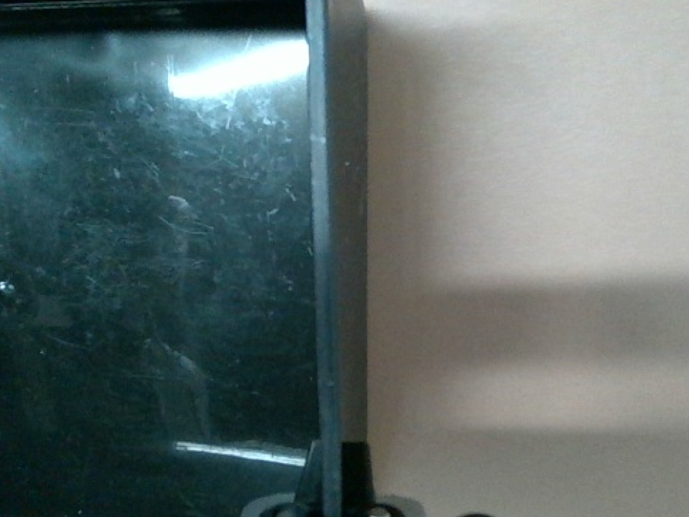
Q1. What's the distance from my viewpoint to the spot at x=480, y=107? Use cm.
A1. 19.8 cm.

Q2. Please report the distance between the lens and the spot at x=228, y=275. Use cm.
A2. 21.5 cm.

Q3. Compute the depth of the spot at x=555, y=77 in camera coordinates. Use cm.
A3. 19.1 cm.

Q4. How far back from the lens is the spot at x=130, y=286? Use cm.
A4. 22.3 cm.

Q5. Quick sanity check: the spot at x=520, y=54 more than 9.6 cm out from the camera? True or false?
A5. True.

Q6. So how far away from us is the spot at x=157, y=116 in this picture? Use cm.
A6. 20.7 cm.

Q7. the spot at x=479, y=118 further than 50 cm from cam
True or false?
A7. False.

